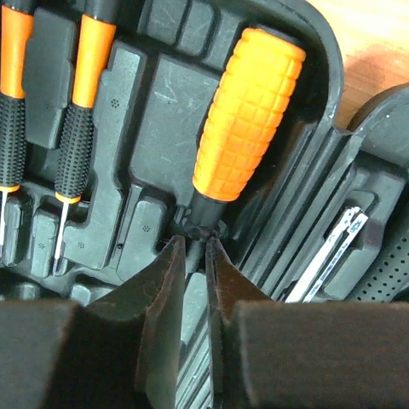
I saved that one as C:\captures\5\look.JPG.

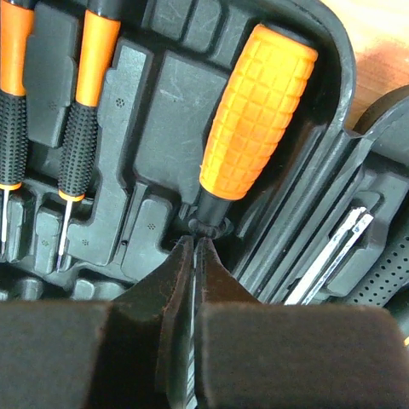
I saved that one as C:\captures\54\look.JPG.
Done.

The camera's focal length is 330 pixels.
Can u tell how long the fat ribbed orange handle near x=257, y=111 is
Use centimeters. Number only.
5.8
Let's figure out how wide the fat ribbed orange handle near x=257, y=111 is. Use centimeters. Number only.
2.4
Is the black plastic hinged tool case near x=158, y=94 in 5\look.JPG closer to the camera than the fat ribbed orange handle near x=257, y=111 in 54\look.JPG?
nope
